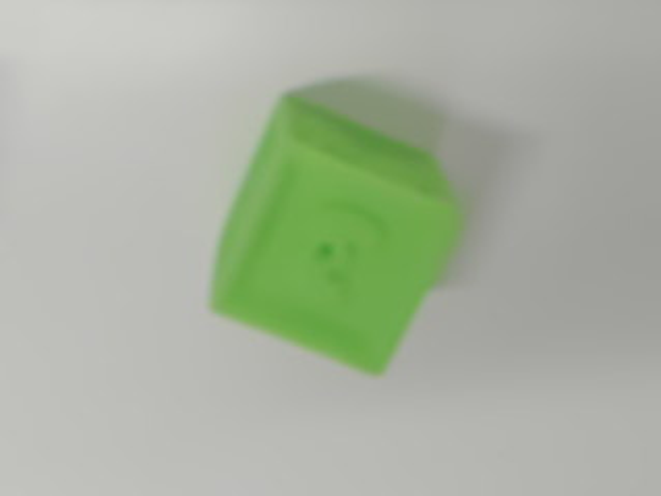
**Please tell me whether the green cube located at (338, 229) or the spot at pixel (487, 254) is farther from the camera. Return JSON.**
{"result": "spot at pixel (487, 254)"}

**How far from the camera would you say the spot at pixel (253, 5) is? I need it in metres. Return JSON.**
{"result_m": 0.312}

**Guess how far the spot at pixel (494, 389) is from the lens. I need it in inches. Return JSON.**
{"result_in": 14.3}

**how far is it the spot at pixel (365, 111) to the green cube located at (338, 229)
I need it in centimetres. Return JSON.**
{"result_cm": 5.5}

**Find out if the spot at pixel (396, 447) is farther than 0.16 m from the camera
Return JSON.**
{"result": true}

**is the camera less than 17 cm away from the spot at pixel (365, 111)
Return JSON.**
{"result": false}

